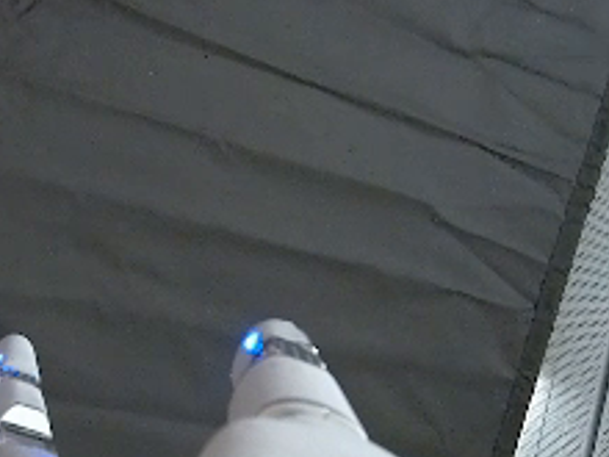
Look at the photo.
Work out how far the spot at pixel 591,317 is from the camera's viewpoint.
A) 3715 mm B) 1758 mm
B
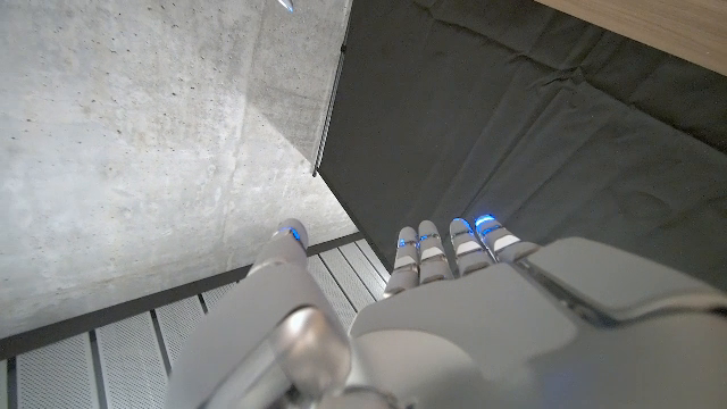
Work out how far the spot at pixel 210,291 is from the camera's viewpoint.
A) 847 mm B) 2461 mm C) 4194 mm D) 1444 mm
D
